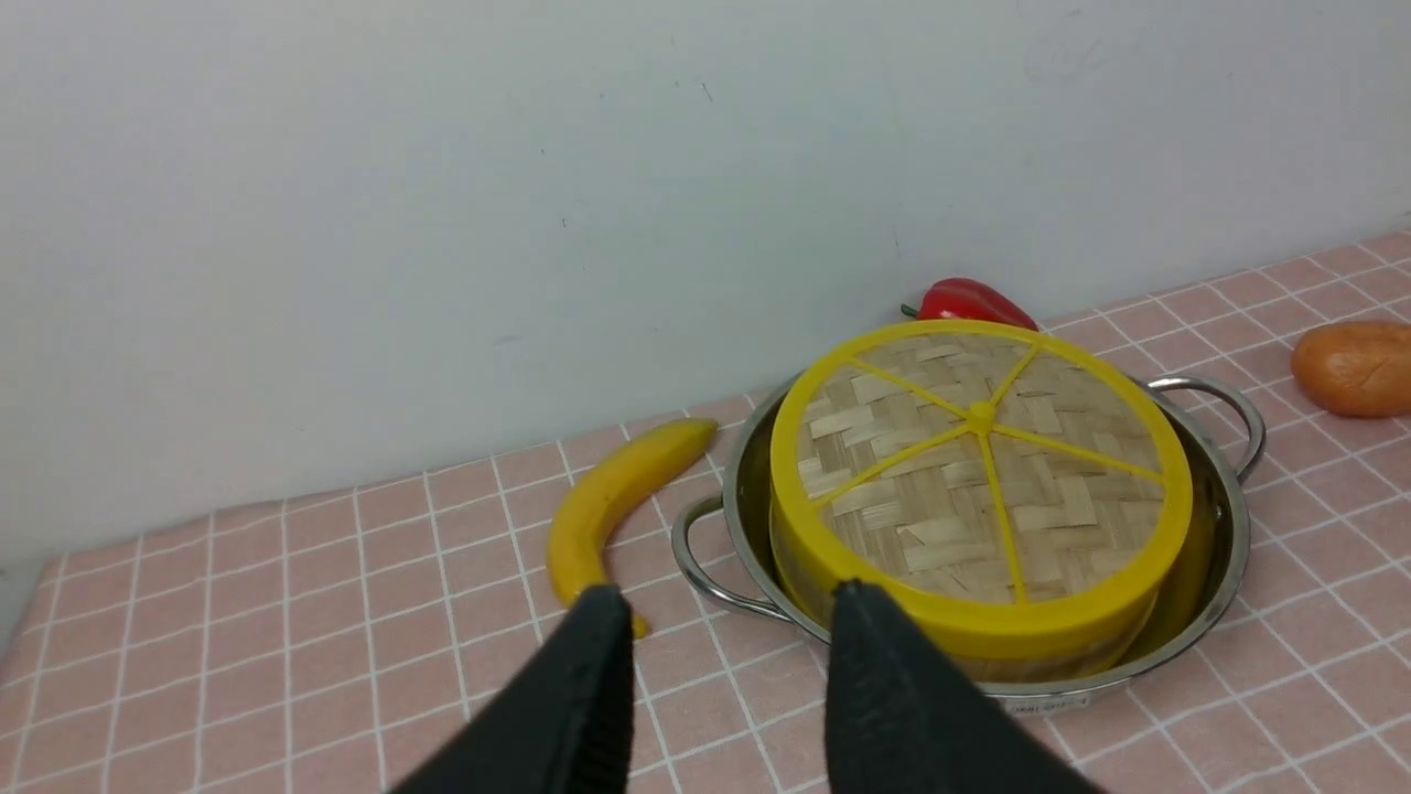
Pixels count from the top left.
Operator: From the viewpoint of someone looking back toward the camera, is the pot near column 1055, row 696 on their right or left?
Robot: left
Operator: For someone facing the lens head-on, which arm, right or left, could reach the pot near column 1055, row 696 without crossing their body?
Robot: left
